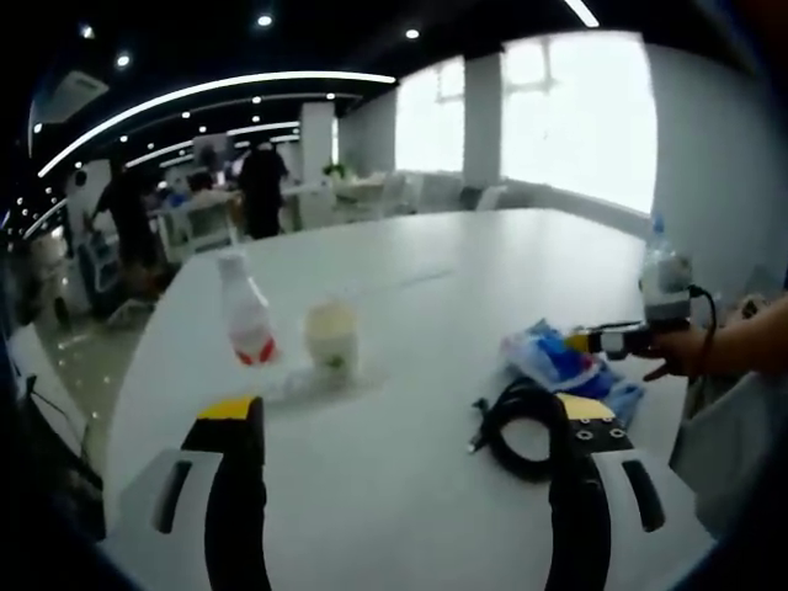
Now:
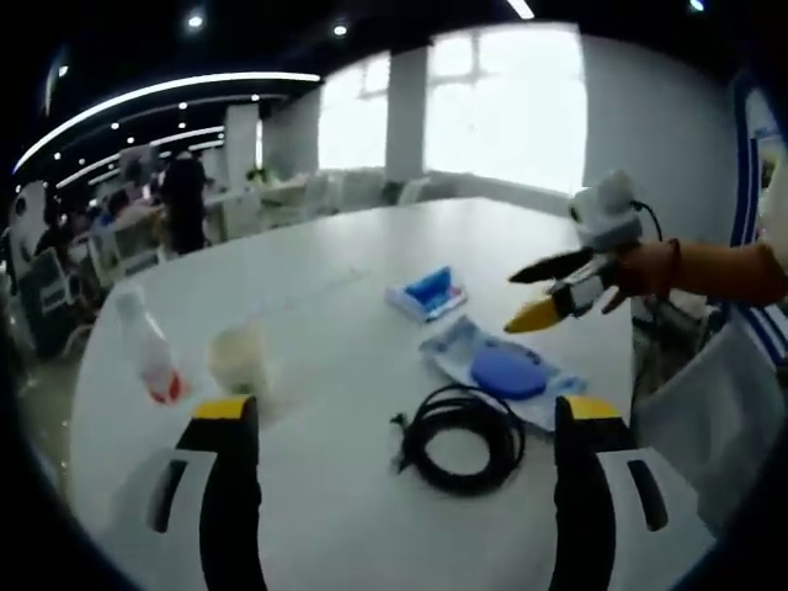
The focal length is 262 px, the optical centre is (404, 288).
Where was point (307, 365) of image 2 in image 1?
[394, 347]
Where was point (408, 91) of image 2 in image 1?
[483, 97]
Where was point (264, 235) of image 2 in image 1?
[345, 227]
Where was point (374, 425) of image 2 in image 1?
[452, 408]
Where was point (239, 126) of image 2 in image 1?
[315, 122]
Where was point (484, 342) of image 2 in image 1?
[559, 344]
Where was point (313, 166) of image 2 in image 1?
[390, 166]
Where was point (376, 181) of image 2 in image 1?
[454, 185]
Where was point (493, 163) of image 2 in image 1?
[568, 175]
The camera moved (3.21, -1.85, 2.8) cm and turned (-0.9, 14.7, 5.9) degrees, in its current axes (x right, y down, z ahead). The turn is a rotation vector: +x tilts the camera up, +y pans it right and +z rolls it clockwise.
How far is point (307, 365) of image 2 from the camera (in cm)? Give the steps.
Same point in image 1: (394, 347)
Lens distortion: too large to triangulate
Depth ≈ 32.1 cm
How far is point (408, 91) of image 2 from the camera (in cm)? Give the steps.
Same point in image 1: (483, 97)
Lens distortion: too large to triangulate
Depth ≈ 248.2 cm
